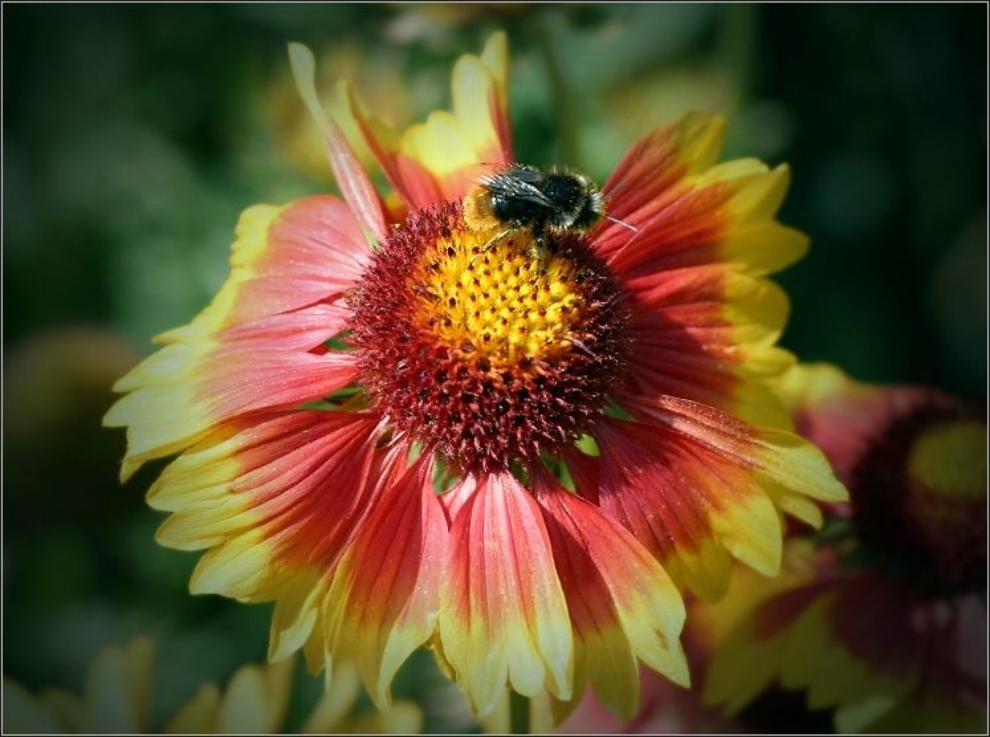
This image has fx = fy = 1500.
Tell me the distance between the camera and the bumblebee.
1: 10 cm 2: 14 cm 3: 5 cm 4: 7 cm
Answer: 2
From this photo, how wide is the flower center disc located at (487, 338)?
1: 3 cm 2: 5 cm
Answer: 1
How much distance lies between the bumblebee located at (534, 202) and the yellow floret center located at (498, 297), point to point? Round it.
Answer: 1 cm
